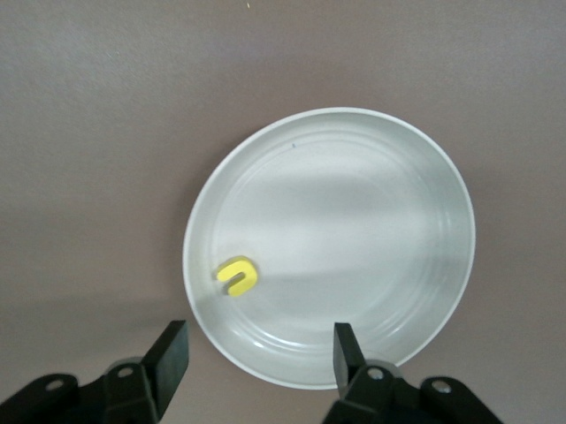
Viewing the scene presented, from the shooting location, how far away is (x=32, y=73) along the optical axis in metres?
0.200

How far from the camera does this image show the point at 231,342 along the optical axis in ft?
0.799

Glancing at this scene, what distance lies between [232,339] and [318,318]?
0.067 metres

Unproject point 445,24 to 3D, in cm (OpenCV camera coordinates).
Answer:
(10.7, -12.6, 22.6)

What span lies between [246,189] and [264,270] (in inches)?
2.39

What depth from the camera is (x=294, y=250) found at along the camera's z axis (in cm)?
24.4

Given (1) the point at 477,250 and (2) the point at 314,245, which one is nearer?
(2) the point at 314,245

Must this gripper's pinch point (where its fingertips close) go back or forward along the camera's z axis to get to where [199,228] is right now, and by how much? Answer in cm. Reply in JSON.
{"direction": "forward", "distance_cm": 5.3}

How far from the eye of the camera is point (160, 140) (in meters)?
0.219

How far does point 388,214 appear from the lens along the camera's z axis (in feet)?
0.811

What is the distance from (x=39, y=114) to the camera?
205 mm

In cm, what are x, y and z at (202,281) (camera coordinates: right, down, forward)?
(-5.5, 4.6, 23.1)

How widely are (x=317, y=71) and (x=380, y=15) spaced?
5.4 cm

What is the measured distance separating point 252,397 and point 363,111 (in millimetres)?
233

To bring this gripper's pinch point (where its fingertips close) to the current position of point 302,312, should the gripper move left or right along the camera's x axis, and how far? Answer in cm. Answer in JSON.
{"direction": "right", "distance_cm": 2.4}

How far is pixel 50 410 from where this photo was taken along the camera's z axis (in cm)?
9.5

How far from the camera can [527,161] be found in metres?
0.258

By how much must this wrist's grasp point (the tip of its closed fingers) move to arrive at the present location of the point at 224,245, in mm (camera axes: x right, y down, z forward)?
(-31, -38, 70)

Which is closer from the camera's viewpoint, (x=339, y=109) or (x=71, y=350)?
(x=339, y=109)

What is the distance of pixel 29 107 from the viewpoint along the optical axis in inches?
8.02

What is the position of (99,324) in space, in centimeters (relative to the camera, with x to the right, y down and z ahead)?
(-13.3, 8.0, 24.2)

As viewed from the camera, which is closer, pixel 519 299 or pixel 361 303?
pixel 361 303

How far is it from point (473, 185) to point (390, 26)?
0.129m

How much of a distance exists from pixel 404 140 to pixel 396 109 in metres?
0.028

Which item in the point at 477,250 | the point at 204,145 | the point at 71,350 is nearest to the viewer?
the point at 204,145

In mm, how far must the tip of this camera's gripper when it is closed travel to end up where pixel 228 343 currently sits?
89

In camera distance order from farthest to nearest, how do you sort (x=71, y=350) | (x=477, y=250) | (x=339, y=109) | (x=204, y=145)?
1. (x=477, y=250)
2. (x=71, y=350)
3. (x=204, y=145)
4. (x=339, y=109)
